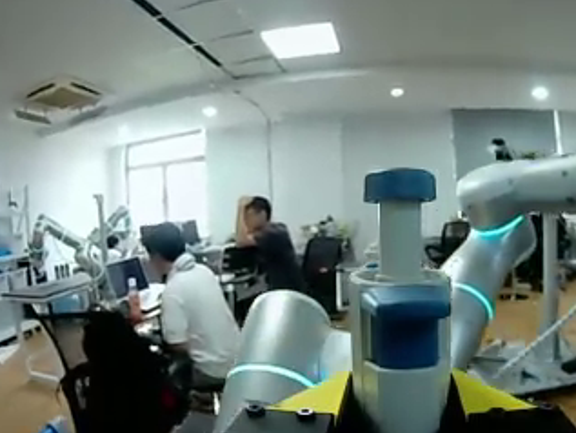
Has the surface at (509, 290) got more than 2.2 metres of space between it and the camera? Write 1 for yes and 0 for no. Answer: 1
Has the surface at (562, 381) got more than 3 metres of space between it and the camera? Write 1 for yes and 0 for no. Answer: 0
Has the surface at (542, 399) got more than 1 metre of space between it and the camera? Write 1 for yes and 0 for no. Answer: 1
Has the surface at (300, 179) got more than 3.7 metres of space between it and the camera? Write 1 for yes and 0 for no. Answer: 1
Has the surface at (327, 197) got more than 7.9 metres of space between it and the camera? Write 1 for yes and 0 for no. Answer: 0
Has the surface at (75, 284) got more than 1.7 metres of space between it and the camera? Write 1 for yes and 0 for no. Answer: 1
